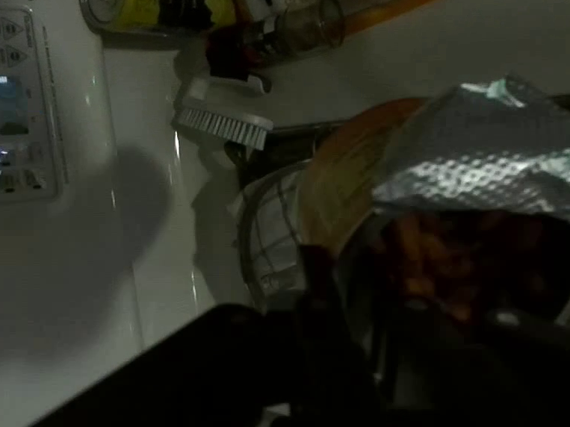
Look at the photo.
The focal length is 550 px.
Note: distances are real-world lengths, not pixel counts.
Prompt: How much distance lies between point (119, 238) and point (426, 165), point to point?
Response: 37.3cm

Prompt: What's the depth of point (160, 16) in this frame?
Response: 44.4cm

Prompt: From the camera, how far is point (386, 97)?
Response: 46.2cm

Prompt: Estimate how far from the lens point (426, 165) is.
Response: 15.2cm

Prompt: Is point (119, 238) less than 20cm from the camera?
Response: No

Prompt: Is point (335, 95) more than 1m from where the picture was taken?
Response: No

